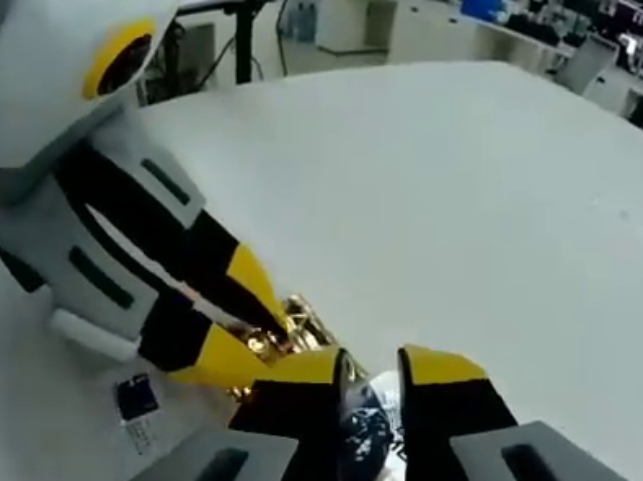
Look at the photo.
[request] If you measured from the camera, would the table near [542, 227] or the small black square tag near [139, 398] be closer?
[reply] the small black square tag
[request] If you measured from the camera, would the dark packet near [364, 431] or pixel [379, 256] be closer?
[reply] the dark packet near [364, 431]
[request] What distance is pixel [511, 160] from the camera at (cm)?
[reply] About 34.6cm from the camera.
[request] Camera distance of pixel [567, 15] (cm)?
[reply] The depth is 304.8cm.
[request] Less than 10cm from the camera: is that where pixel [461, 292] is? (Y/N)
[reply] N
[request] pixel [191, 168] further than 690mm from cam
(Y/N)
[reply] N
